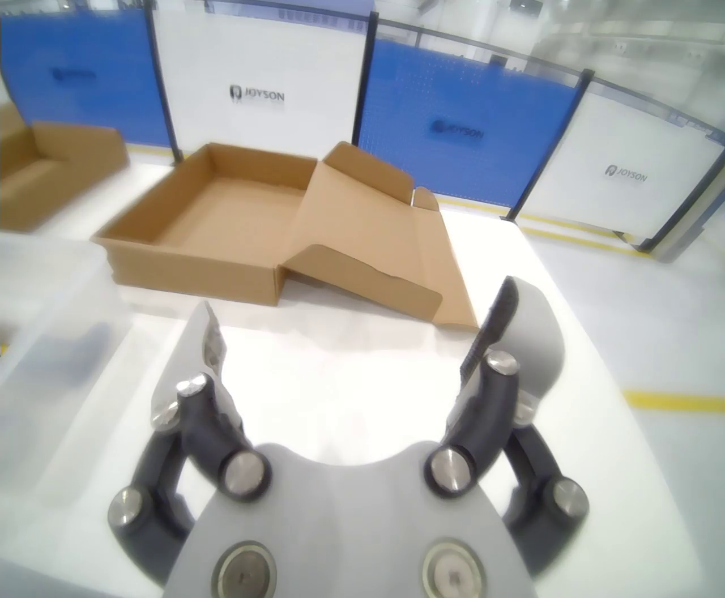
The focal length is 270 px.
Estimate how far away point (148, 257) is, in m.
0.295
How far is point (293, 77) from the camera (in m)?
1.881
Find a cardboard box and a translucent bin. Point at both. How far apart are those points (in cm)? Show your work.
Cardboard box: at (233, 218), depth ≈ 45.6 cm
Translucent bin: at (64, 314), depth ≈ 19.9 cm
Gap across the image ≈ 14.0 cm
Depth gap = 45.6 - 19.9 = 25.7 cm
Straight-line distance = sqrt(gap across the image^2 + depth gap^2) = sqrt(14.0^2 + 25.7^2) = 29.3 cm
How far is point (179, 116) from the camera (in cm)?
211.2
